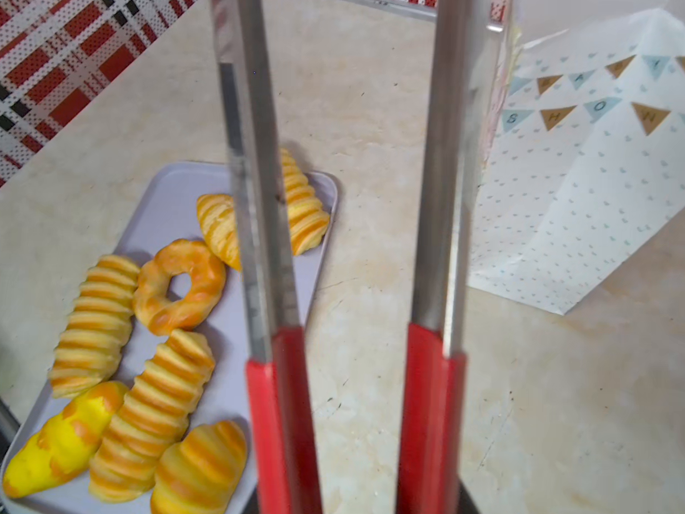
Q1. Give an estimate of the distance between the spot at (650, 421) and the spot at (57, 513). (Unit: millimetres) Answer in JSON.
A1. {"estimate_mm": 535}

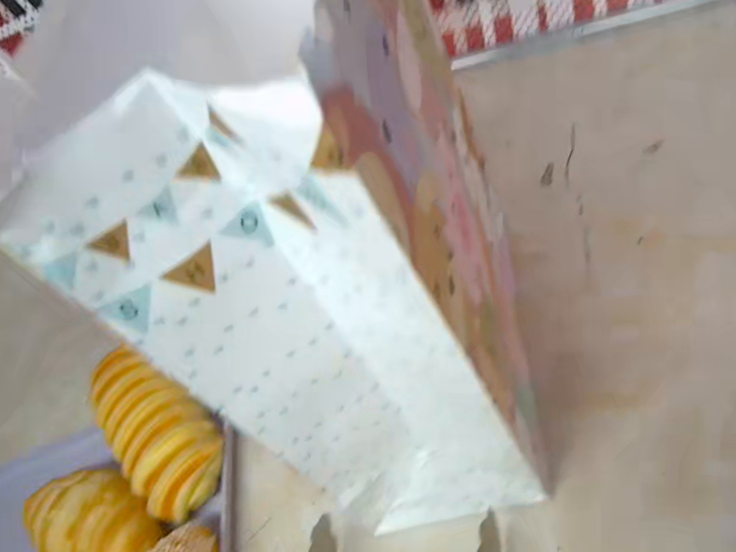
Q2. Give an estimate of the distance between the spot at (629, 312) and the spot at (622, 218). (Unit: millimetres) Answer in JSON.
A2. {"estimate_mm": 72}

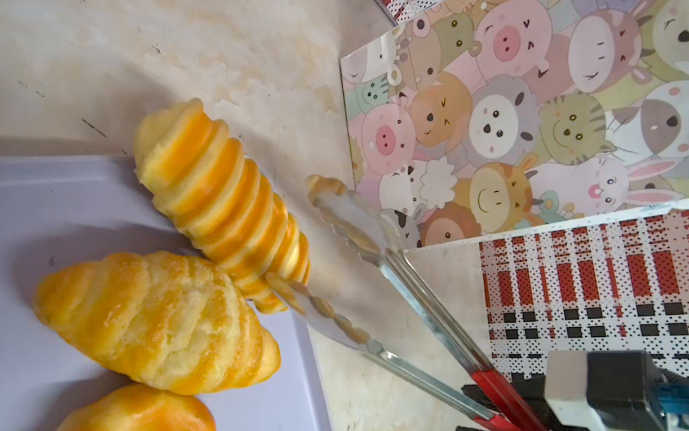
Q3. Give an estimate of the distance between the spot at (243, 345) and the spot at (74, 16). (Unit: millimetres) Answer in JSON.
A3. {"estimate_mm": 191}

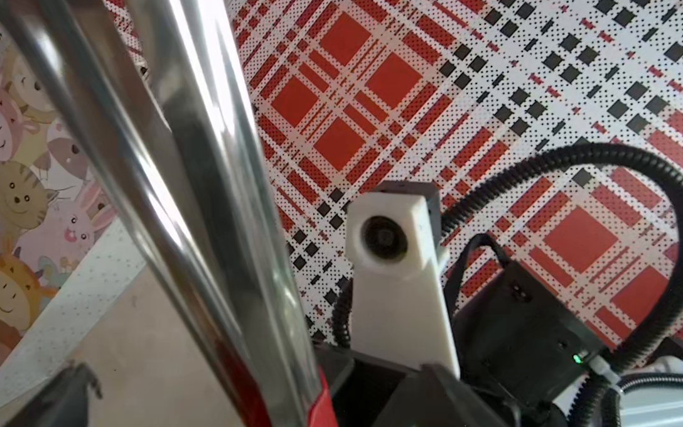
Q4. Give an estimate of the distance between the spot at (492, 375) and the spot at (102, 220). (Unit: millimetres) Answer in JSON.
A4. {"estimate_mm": 254}

